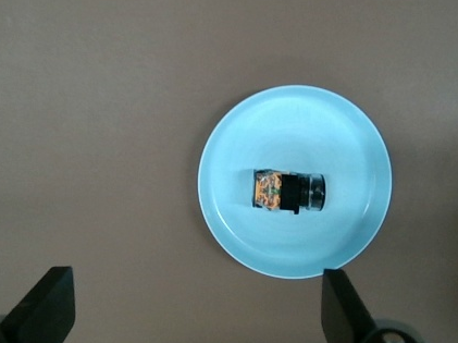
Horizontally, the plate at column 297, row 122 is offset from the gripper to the right.
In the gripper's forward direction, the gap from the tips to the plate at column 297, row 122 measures 25.4 cm.
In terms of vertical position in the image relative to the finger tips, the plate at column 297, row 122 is further up.
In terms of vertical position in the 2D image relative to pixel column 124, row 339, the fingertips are further up.
